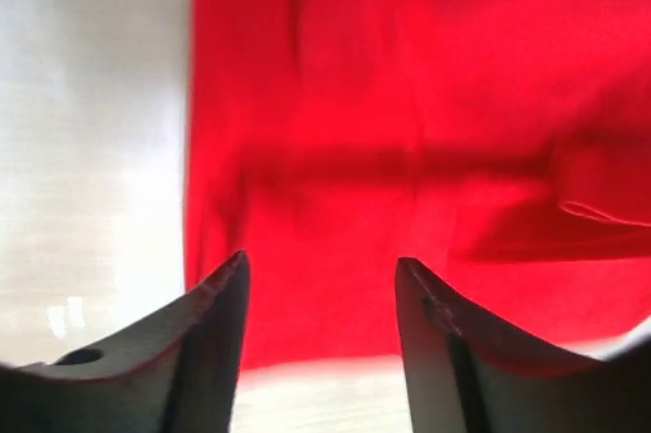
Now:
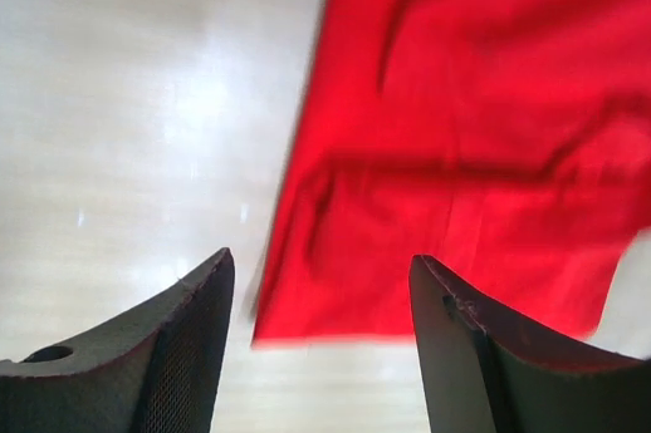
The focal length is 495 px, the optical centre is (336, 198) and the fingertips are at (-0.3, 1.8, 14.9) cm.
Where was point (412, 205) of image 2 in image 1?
[365, 207]
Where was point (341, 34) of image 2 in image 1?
out of view
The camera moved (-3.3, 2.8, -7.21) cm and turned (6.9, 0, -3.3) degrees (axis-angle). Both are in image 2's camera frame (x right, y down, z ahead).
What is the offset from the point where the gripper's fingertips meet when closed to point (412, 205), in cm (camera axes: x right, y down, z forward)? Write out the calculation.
In image 1: (365, 207)
Lens distortion: small
Without the rotation = (365, 207) rotated by (-6.9, 0, 3.3) degrees = (363, 269)
Shift in y = 269 - 205 = 64 px
Pixels from centre = 269 - 198 = 71 px
Depth = (focal length * move down - pixels from centre * move ahead) / shift = (495 * 2.8 - 71 * (-7.21)) / 64 = (1386 - (-511.91)) / 64 = 1897.91 / 64 = 29.7 cm
Right of the camera = (x - centre x) * depth / focal length = (412 - 336) * 29.7 / 495 = 4.6 cm
Down from the camera = (y - centre y) * depth / focal length = (205 - 198) * 29.7 / 495 = 0.4 cm
Offset = (right, down, depth) - fingertips = (4.6, 0.4, 29.7) - (-0.3, 1.8, 14.9) = (4.9, -1.4, 14.8) cm
Between the fingers? no
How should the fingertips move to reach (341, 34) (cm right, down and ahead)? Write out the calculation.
In image 1: out of view, so can't triangulate
Depth by eye ≈ 22.2 cm
Right of the camera = (x - centre x) * depth / focal length = (341 - 336) * 22.2 / 495 = 0.2 cm
Down from the camera = (y - centre y) * depth / focal length = (34 - 198) * 22.2 / 495 = -7.4 cm
Offset = (right, down, depth) - fingertips = (0.2, -7.4, 22.2) - (-0.3, 1.8, 14.9) = (0.5, -9.2, 7.3) cm
Between the fingers? no
